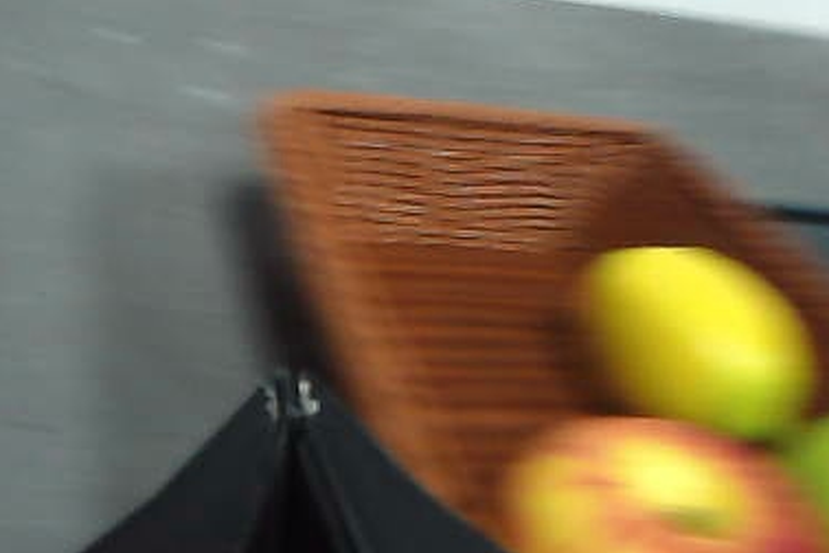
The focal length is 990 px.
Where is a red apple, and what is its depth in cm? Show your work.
Location: (621, 505)
Edge pixels: (500, 503), (809, 509)
Span in the image = sqrt((809 - 500)^2 + (509 - 503)^2) = 309 px
Real span ≈ 6.7 cm
Depth = focal length * real span / span in the image = 990 * 6.7 / 309 = 21.5 cm
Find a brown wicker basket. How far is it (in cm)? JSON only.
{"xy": [446, 220], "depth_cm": 42.6}
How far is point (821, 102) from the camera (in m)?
0.762
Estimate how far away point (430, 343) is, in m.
0.360
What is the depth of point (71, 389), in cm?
31.8
